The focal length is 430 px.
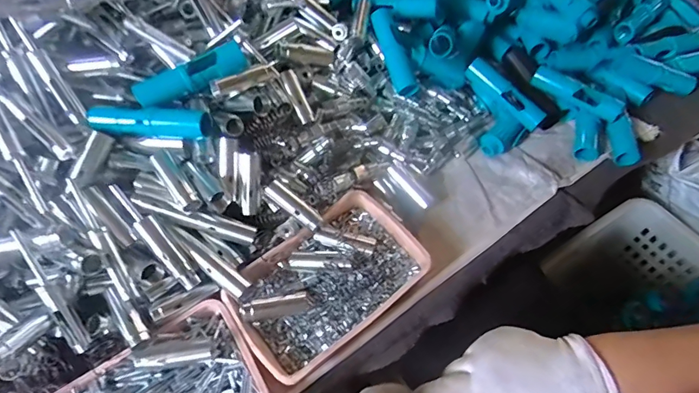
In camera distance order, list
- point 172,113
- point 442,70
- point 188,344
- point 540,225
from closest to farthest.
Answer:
point 188,344 < point 172,113 < point 540,225 < point 442,70

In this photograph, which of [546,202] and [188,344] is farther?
[546,202]

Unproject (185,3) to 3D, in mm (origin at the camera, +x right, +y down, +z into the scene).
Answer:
(-188, -223, 524)

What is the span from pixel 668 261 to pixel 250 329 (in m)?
0.855

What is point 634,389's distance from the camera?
31.9 cm

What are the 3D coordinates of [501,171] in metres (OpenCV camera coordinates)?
(0.206, -0.033, 0.572)

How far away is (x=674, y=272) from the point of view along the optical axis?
2.785ft

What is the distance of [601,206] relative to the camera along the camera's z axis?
1012 millimetres

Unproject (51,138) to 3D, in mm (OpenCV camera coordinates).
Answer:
(-292, -56, 451)

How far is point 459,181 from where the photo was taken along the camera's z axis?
0.569 m

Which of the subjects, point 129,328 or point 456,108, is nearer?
point 129,328

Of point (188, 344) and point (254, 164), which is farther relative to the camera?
point (254, 164)

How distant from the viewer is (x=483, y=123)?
0.611m

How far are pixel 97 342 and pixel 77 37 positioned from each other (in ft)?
1.094

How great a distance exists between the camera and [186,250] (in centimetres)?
47.2

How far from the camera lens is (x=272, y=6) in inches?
22.03

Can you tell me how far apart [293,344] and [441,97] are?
37.7 cm

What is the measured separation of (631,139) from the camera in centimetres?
54.8

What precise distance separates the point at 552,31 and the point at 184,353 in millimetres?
629

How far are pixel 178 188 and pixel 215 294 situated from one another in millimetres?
120

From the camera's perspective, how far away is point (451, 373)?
346mm

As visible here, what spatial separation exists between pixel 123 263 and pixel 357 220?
0.254m

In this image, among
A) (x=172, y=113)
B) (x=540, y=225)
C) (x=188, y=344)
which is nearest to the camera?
(x=188, y=344)
